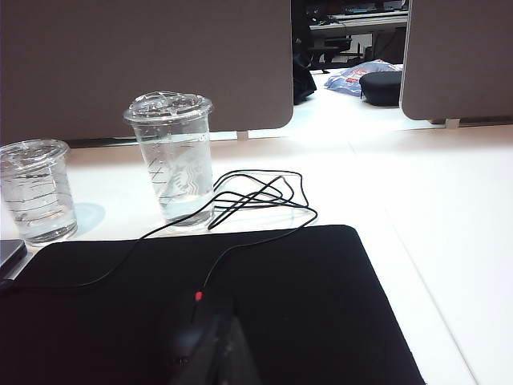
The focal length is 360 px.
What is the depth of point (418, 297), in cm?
32.1
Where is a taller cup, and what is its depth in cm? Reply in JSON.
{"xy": [168, 122], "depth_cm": 36.9}
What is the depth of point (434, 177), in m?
0.523
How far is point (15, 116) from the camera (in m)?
0.693
